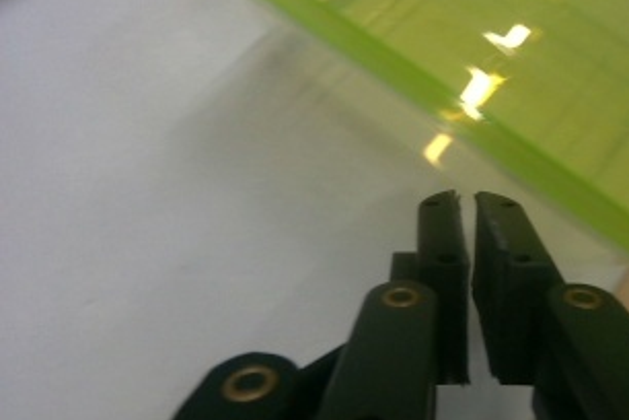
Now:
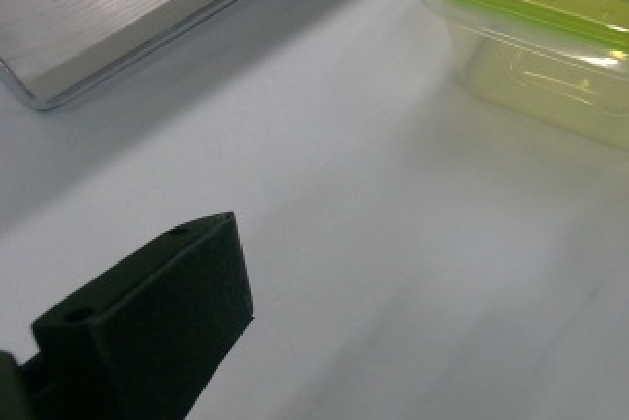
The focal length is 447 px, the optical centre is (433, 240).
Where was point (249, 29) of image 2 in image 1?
out of view
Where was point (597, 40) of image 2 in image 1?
moved
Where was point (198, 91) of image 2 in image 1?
out of view
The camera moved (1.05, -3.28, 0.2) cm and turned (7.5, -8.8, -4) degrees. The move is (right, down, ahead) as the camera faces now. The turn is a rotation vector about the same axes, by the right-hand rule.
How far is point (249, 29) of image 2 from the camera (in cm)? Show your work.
Match in image 1: out of view, so can't triangulate
Depth ≈ 19.8 cm
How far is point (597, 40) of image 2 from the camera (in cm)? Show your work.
Match in image 1: it moved, so can't triangulate
Depth ≈ 11.7 cm
